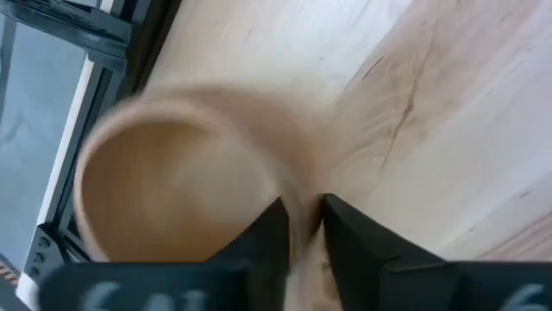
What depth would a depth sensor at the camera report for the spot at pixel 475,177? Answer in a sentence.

That's 12.5 cm.

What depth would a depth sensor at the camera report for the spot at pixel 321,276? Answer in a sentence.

That's 16.3 cm.

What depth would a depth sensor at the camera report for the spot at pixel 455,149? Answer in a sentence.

That's 12.5 cm.

